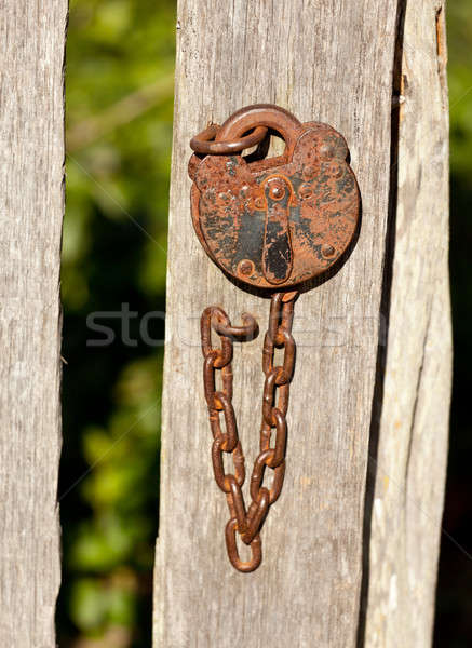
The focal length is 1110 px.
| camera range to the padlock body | 50 cm |
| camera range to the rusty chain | 53 cm |
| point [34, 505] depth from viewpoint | 54 cm |
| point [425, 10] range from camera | 55 cm |
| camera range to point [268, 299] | 53 cm |
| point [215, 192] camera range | 50 cm |
